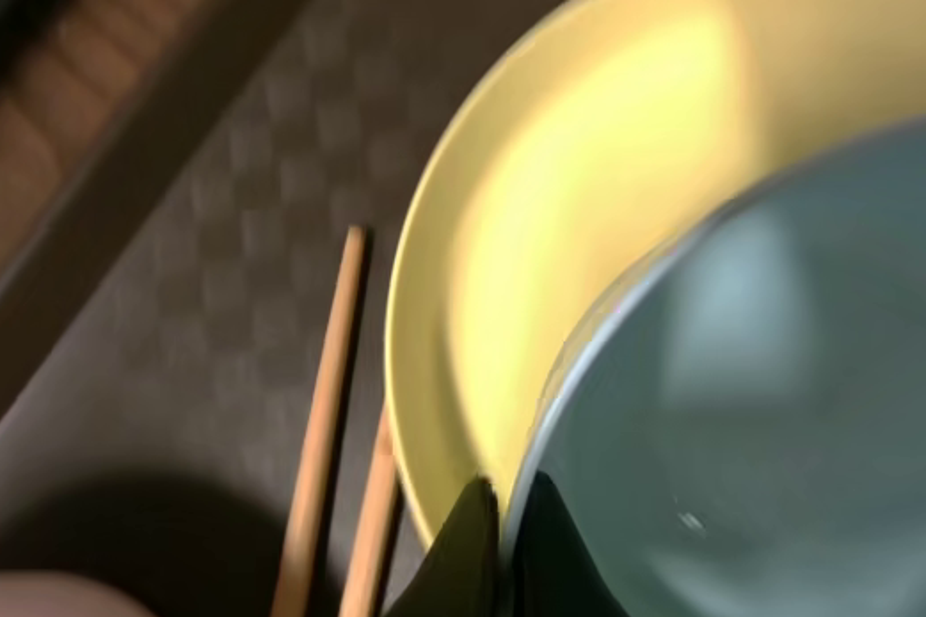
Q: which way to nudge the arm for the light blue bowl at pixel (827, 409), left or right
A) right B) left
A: A
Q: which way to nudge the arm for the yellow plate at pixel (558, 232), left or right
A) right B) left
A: A
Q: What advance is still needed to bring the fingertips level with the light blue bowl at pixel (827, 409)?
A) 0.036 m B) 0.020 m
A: A
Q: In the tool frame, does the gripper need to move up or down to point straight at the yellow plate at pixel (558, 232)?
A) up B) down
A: A
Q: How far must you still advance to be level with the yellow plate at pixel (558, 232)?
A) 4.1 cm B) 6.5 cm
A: B
